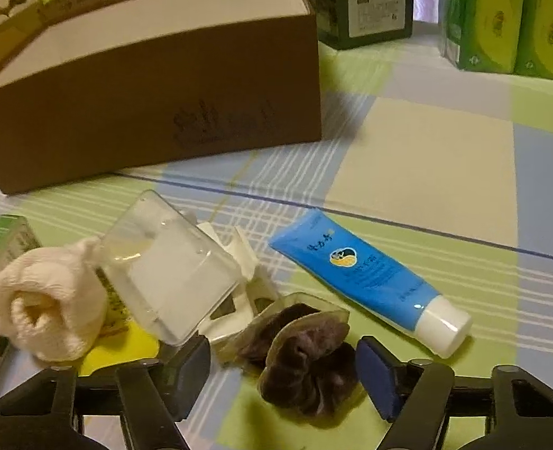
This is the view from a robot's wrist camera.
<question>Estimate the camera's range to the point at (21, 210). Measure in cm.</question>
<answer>approx. 33.5 cm</answer>
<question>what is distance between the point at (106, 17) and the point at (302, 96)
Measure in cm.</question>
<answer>approx. 34.5 cm</answer>
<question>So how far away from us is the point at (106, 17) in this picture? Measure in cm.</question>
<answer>approx. 44.7 cm</answer>
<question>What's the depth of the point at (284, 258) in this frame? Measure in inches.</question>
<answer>approx. 9.8 in</answer>
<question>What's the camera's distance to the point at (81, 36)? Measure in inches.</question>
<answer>approx. 18.2 in</answer>
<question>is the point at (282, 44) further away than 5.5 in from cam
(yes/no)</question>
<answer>yes</answer>
